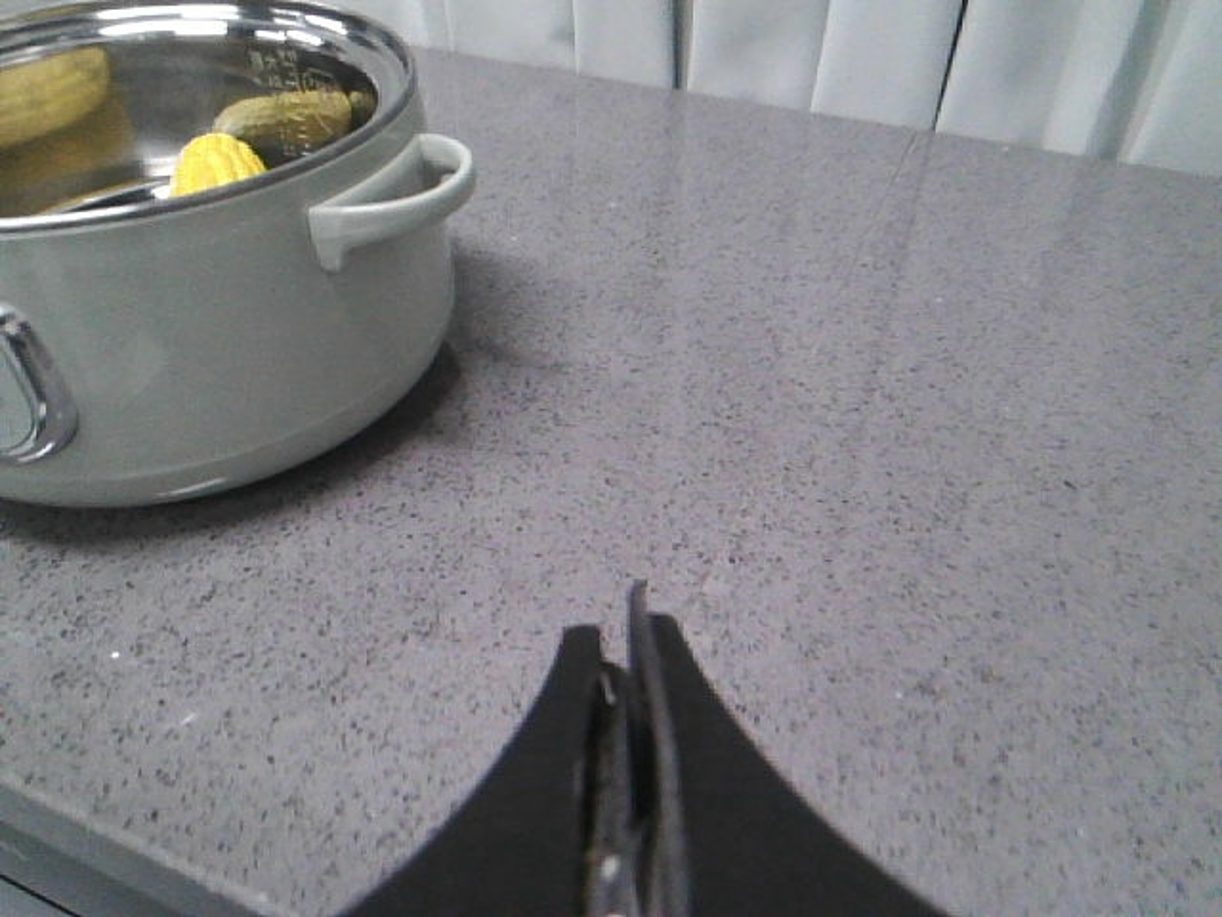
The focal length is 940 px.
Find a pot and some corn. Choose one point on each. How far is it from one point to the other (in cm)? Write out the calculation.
Pot: at (197, 342), depth ≈ 32.3 cm
Corn: at (214, 161), depth ≈ 41.9 cm
Difference in the image plane ≈ 9.6 cm
Depth difference = 41.9 − 32.3 = 9.6 cm
Distance = √(difference in the image plane² + depth difference²) = √(9.6² + 9.6²) = 13.6 cm
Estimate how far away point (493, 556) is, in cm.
36.3
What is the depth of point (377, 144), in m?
0.342
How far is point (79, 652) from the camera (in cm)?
32.8
